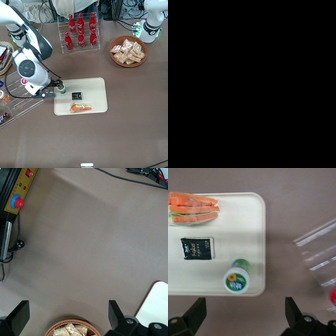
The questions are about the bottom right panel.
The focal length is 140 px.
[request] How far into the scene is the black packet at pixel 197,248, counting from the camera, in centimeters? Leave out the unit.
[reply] 32.3
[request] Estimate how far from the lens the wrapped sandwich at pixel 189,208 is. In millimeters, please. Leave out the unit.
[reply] 250
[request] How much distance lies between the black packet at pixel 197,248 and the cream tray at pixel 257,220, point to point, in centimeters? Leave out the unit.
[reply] 15.9
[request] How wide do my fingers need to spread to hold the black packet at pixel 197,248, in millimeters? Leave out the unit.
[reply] 72
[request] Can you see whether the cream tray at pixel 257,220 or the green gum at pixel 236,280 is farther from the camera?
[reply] cream tray
